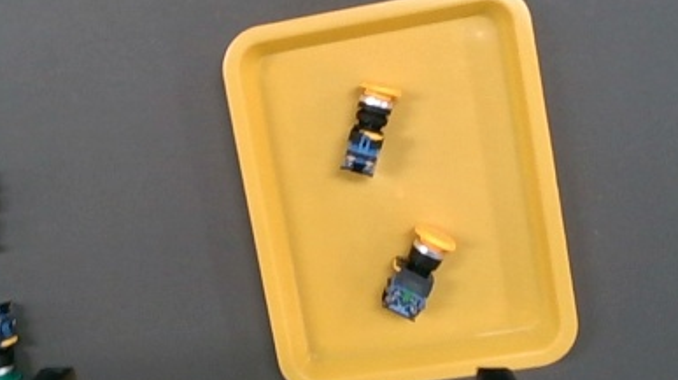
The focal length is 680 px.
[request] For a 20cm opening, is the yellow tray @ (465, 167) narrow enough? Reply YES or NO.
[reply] NO
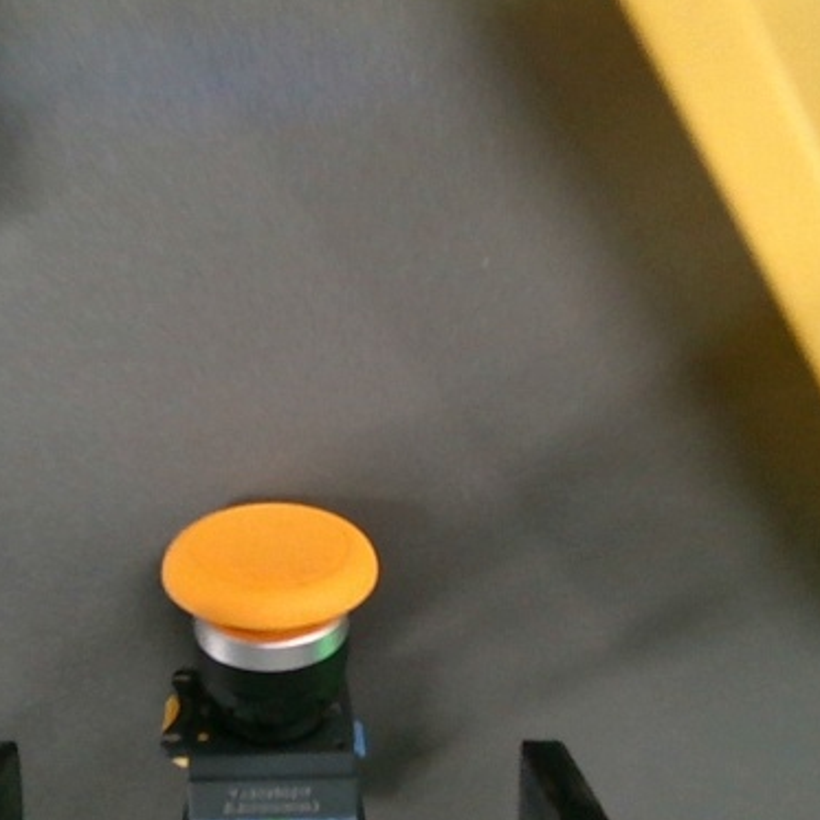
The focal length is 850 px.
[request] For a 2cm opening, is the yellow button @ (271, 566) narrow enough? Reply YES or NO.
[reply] NO
